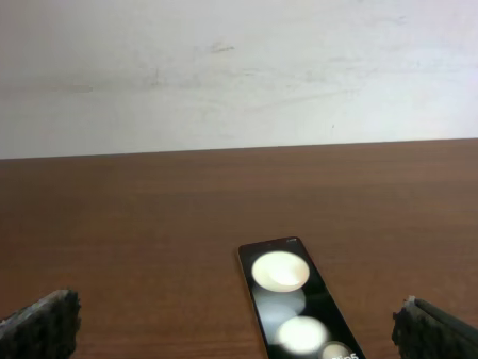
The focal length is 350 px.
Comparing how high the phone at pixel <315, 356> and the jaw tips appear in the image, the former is lower.
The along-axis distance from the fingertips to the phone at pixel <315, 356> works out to 4.3 in.
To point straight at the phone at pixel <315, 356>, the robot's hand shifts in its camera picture down.
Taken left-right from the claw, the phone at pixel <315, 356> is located 2.1 in to the right.
